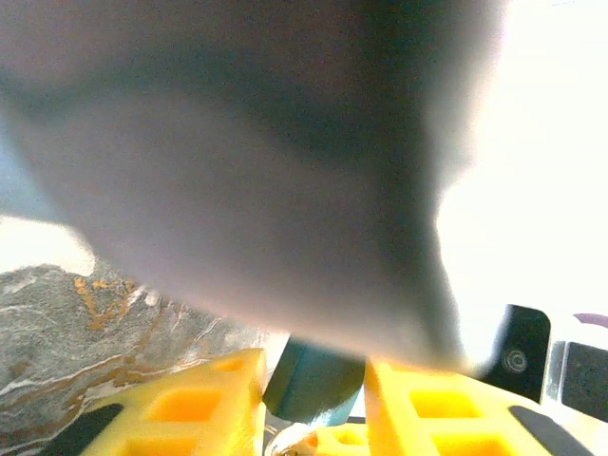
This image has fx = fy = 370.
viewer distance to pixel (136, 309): 8.8 cm
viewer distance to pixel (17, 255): 6.5 cm
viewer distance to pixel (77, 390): 7.7 cm
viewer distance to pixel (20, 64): 6.3 cm
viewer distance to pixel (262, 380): 8.7 cm
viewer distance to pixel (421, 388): 7.0 cm
